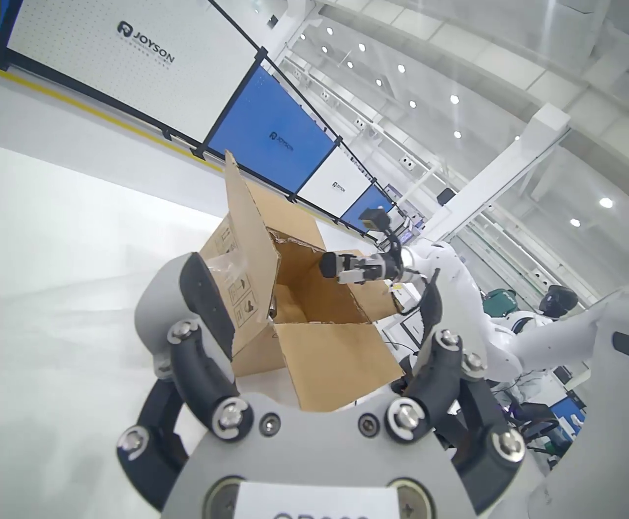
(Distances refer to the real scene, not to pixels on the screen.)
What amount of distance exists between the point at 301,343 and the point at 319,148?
3.267 metres

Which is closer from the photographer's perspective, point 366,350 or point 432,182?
point 366,350

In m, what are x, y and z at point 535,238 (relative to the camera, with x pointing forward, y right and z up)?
(7.325, 7.054, 0.718)

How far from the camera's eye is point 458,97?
22.239 feet

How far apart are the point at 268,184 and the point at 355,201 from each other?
77.01 inches

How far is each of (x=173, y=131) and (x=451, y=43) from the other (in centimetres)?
796.8

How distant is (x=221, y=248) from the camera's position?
1.335ft

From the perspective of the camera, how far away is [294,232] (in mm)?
580

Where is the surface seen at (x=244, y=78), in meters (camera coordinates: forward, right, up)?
(2.087, -0.697, 1.674)

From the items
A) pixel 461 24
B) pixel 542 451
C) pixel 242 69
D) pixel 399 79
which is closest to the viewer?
pixel 242 69

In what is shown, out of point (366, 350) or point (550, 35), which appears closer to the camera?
point (366, 350)

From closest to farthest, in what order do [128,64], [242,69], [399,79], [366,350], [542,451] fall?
[366,350] → [128,64] → [242,69] → [542,451] → [399,79]

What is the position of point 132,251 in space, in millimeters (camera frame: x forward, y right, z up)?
(419, -345, 16)

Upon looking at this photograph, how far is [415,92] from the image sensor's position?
23.158ft

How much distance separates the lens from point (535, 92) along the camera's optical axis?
5424mm

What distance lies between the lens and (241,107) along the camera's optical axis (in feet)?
7.434

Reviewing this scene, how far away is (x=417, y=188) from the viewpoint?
7689 mm

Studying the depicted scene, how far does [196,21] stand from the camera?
1620 mm

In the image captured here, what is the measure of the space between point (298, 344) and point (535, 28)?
8.486m

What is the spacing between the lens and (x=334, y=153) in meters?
3.359

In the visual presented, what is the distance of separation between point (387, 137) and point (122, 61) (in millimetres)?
7253

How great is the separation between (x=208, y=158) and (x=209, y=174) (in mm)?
329
